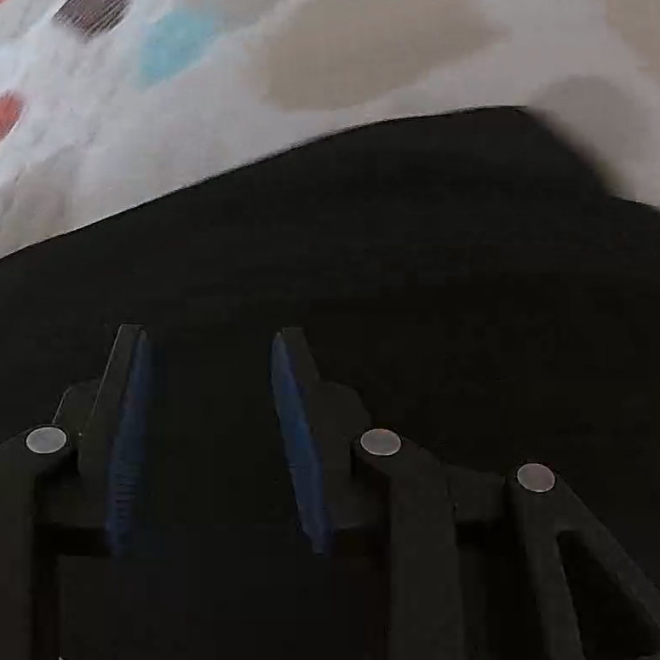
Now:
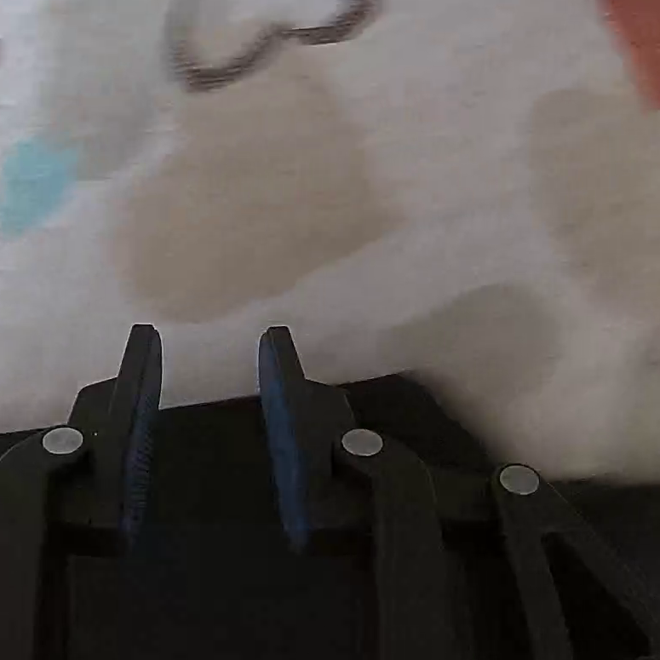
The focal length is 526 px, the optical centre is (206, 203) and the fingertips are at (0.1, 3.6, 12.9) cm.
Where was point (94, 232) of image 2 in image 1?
[232, 68]
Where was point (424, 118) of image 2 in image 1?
out of view
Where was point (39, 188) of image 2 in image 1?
[178, 46]
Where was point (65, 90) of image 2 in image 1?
out of view
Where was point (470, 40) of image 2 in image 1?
out of view
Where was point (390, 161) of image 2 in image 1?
out of view
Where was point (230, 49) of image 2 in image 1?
out of view
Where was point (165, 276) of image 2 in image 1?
[299, 88]
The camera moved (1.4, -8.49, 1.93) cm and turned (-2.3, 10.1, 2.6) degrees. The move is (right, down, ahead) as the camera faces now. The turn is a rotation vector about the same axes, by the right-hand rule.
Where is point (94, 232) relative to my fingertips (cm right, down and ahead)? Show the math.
Match in image 1: (232, 68)
Lens distortion: small
Corrected for the turn = (232, 68) rotated by (2.3, -10.1, -2.6) degrees = (132, 45)
Shift in y = 45 - 232 = -187 px
Pixels from centre = 45 - 203 = -158 px
Depth = (focal length * move down - pixels from centre * move ahead) / shift = (526 * (-8.49) - (-158) * 1.93) / (-187) = (-4465.74 - (-304.94)) / (-187) = -4160.8 / (-187) = 22.3 cm
Right of the camera = (x - centre x) * depth / focal length = (94 - 206) * 22.3 / 526 = -4.7 cm
Down from the camera = (y - centre y) * depth / focal length = (232 - 203) * 22.3 / 526 = 1.2 cm
Offset = (right, down, depth) - fingertips = (-4.7, 1.2, 22.3) - (0.1, 3.6, 12.9) = (-4.8, -2.4, 9.4) cm
Between the fingers? no
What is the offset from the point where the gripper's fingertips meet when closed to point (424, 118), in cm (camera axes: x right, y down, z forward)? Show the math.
Match in image 1: out of view, so can't triangulate
Estimated depth ≈ 18.5 cm
Right of the camera ≈ 8.2 cm
Down from the camera ≈ -3.2 cm
Offset = (right, down, depth) - fingertips = (8.2, -3.2, 18.5) - (0.1, 3.6, 12.9) = (8.1, -6.8, 5.6) cm
Between the fingers? no
